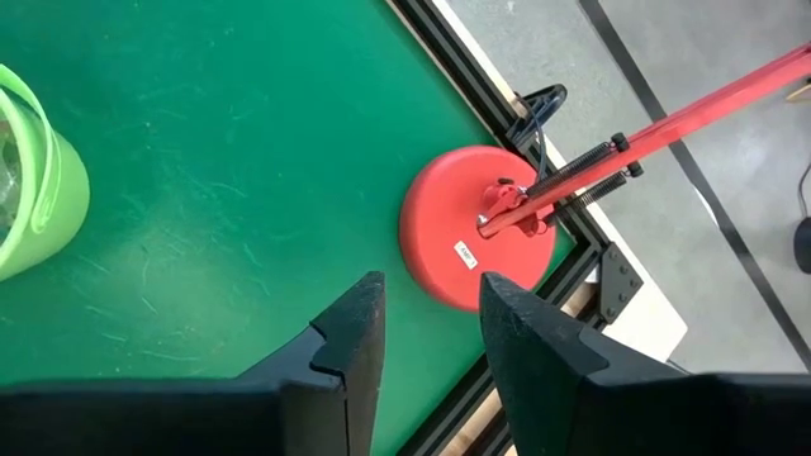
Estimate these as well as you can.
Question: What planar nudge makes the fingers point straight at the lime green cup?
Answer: Adjust 7 inches left and 0 inches up.

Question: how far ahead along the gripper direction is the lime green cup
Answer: 4 inches.

